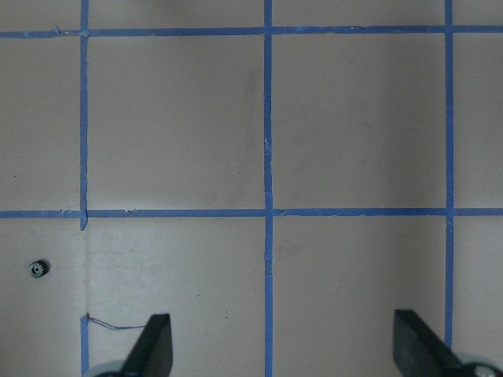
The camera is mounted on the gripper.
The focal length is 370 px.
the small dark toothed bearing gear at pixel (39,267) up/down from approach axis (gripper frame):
8.2 centimetres down
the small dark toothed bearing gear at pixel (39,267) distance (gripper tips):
43.7 centimetres
